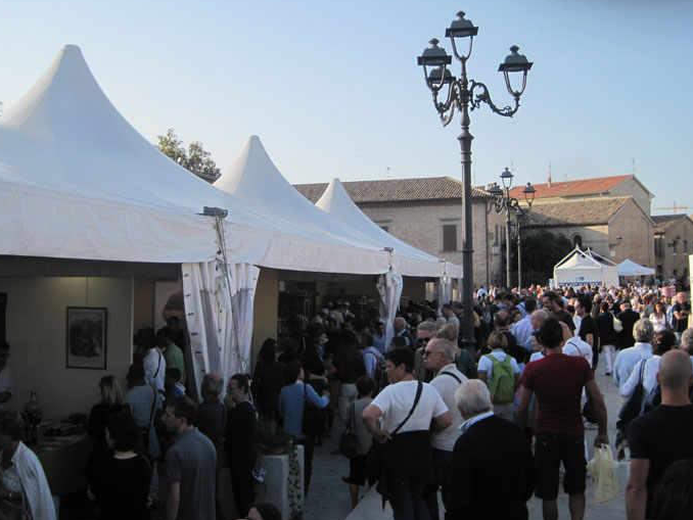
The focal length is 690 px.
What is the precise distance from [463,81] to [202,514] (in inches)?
265

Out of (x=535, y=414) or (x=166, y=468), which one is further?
(x=535, y=414)

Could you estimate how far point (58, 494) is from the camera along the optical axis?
17.6ft

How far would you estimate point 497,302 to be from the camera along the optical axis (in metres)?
17.9

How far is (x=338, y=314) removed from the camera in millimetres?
13014

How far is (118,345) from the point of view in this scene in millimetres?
6266

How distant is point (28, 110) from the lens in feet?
23.4

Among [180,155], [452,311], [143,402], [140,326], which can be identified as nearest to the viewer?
[143,402]

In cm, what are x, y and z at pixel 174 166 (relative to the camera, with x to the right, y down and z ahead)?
(-197, -107, 777)

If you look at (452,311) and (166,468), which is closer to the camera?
(166,468)

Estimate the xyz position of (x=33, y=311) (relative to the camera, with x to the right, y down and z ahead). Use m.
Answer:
(-3.05, 0.50, 6.61)

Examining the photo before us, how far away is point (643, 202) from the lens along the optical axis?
7617cm

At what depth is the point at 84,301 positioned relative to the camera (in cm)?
642

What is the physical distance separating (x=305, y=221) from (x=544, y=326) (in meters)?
7.51

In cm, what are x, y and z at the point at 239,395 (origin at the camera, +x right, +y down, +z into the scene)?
(-81, 103, 522)

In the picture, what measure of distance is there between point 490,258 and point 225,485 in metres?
44.3

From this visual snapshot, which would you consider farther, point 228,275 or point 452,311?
point 452,311

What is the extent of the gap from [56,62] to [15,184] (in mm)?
4668

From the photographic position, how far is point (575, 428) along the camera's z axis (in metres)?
4.67

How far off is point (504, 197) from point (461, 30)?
47.6 feet

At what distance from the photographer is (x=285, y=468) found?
5549mm

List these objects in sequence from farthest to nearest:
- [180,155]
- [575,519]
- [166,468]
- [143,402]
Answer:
[180,155], [143,402], [575,519], [166,468]

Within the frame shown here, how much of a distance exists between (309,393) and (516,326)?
394 centimetres
